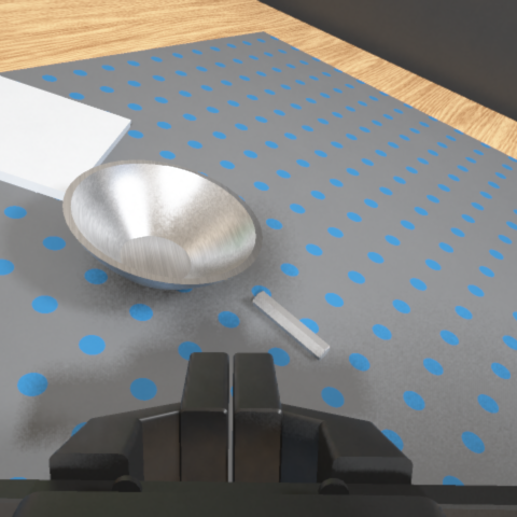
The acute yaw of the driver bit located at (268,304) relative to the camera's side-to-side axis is 40 degrees.
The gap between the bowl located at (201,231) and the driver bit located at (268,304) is 1.7 centimetres.
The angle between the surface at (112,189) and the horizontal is 49 degrees.
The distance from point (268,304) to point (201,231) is 4.9 centimetres.
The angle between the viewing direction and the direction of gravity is 54 degrees.
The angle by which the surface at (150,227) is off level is 42 degrees.
